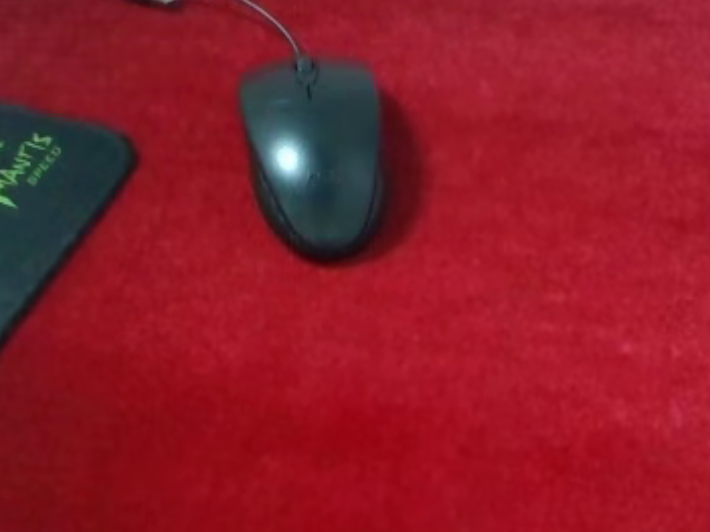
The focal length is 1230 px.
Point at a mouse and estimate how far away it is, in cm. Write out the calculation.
Pixel: (312, 110)
Opposite edges: (253, 169), (380, 148)
Apparent span = √((380 − 253)² + (169 − 148)²) = 129 px
Actual span ≈ 5.0 cm
Depth = focal length × actual span / apparent span = 1230 × 5.0 / 129 = 47.7 cm
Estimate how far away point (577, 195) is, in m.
0.513
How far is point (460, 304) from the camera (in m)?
0.472
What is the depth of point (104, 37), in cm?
57.1
